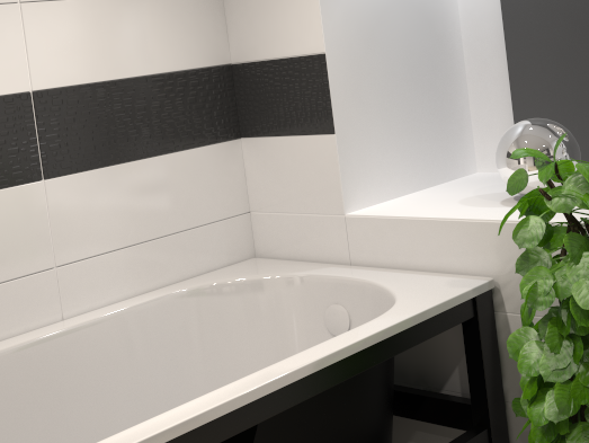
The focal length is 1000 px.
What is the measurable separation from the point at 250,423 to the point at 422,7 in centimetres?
200

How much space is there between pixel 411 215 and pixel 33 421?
1.35 metres

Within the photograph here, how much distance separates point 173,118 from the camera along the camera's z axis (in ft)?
11.4

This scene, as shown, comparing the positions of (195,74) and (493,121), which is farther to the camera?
(493,121)

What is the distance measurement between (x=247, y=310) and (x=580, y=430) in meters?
1.21

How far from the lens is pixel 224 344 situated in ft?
11.4

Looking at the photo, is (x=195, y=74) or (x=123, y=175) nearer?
(x=123, y=175)

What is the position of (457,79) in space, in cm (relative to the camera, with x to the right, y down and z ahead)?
(64, -56, 398)

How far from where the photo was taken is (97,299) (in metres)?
3.25

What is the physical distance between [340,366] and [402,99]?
4.57 ft

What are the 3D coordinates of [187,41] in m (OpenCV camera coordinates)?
(-0.38, -0.64, 3.51)

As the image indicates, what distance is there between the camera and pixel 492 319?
3.13m

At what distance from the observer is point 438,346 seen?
3335 mm

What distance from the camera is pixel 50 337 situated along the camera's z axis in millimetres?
3014

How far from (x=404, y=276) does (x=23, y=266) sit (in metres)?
1.20

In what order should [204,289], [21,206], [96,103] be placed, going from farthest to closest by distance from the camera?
[204,289] → [96,103] → [21,206]

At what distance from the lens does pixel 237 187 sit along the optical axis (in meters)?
3.72

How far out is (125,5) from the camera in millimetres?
3293

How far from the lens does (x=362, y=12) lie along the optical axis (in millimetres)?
3523

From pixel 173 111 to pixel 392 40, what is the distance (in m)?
0.85

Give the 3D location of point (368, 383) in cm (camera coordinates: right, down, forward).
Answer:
(20, 44, 284)

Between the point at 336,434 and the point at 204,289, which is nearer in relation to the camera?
the point at 336,434

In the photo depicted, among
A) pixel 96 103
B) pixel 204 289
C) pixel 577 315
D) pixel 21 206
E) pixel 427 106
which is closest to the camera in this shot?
pixel 577 315
